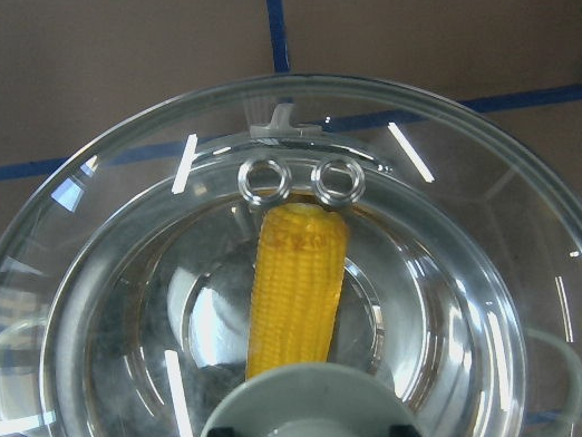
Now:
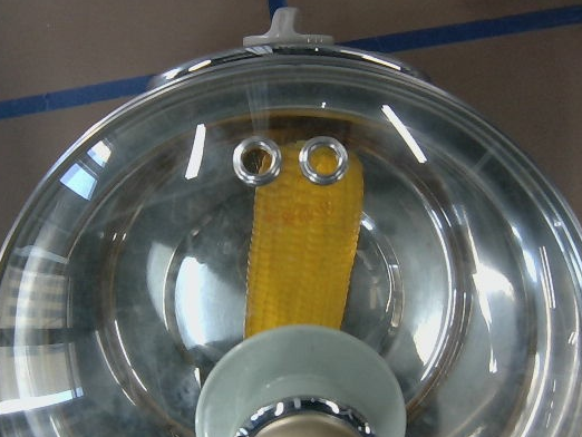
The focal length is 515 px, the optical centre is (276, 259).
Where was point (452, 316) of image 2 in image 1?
[425, 356]
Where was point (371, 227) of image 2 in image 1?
[356, 273]
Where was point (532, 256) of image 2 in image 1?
[478, 307]
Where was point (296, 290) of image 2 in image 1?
[288, 327]
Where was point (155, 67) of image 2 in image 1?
[182, 134]
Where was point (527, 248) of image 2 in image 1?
[475, 300]
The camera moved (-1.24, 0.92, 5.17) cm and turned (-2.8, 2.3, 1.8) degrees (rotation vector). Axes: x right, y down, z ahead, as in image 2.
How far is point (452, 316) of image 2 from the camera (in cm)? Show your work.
Same point in image 1: (425, 356)
Lens distortion: small
Without the rotation = (425, 356) rotated by (2.8, -2.3, -1.8) degrees = (404, 325)
Parallax in x = 404 - 452 = -48 px
Pixels from centre = 404 - 276 = 128 px
Depth = (focal length * move right - pixels from centre * move ahead) / parallax = (515 * (-1.24) - 128 * 5.17) / (-48) = (-638.6 - 661.76) / (-48) = -1300.36 / (-48) = 27.1 cm
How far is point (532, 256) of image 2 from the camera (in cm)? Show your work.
Same point in image 1: (478, 307)
Lens distortion: small
Without the rotation = (478, 307) rotated by (2.8, -2.3, -1.8) degrees = (455, 275)
Parallax in x = 455 - 532 = -77 px
Pixels from centre = 455 - 276 = 179 px
Depth = (focal length * move right - pixels from centre * move ahead) / parallax = (515 * (-1.24) - 179 * 5.17) / (-77) = (-638.6 - 925.43) / (-77) = -1564.03 / (-77) = 20.3 cm
